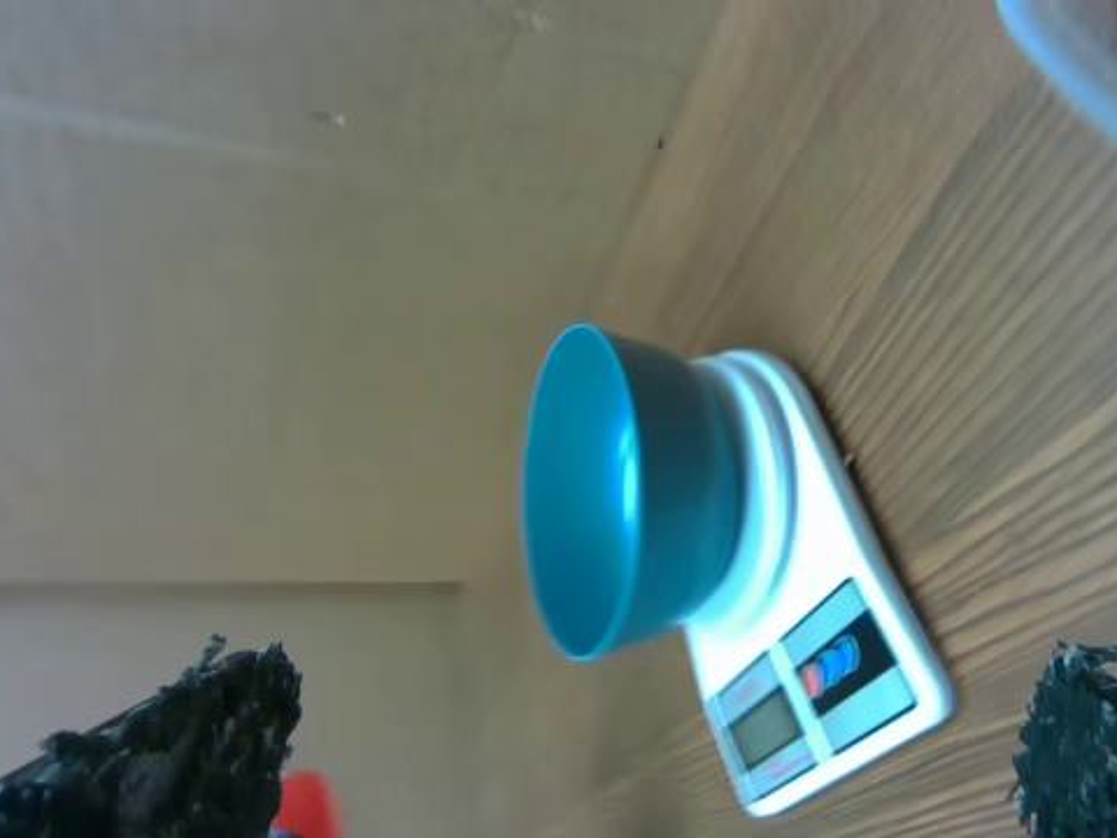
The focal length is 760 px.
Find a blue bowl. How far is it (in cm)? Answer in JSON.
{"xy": [643, 538], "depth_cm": 31.1}
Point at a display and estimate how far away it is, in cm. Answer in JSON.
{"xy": [766, 729], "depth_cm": 36.6}
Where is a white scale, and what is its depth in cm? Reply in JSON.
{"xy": [824, 687], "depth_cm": 33.0}
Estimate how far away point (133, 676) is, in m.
0.878
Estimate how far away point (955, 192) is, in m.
0.302
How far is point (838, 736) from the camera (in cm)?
32.3
